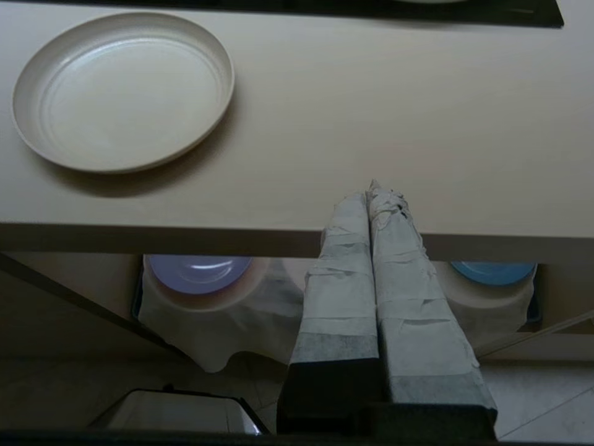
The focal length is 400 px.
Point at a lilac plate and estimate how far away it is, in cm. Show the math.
Position in the image: (197, 274)
Opposite edges: (155, 273), (241, 276)
Apparent span = sqrt((241 - 155)**2 + (276 - 273)**2) = 86 px
True span ~ 15.4 cm
Depth = focal length * true span / apparent span = 400 * 15.4 / 86 = 71.6 cm
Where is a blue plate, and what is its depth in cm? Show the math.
Position in the image: (497, 274)
Opposite edges: (460, 273), (527, 275)
Apparent span = sqrt((527 - 460)**2 + (275 - 273)**2) = 67 px
True span ~ 12.5 cm
Depth = focal length * true span / apparent span = 400 * 12.5 / 67 = 74.6 cm
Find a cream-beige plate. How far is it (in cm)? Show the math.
Position in the image: (125, 85)
Opposite edges: (13, 111), (233, 74)
Apparent span = sqrt((233 - 13)**2 + (111 - 74)**2) = 223 px
True span ~ 20.3 cm
Depth = focal length * true span / apparent span = 400 * 20.3 / 223 = 36.4 cm
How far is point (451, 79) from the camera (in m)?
0.43
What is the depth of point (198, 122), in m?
0.38
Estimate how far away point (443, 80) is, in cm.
42.5
